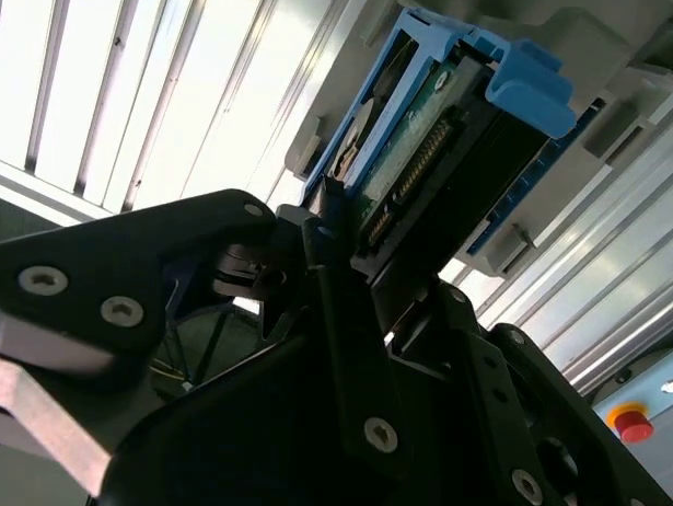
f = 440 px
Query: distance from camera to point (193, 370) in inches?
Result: 55.3 inches
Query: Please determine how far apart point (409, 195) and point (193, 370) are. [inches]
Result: 56.6 inches
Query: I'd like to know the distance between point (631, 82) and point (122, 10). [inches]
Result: 13.5 inches
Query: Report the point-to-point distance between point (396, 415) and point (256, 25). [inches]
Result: 11.3 inches
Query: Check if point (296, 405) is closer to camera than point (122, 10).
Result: Yes
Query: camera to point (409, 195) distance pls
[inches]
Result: 4.3 inches
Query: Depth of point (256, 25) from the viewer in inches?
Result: 11.3 inches
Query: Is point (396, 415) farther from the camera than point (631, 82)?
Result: No
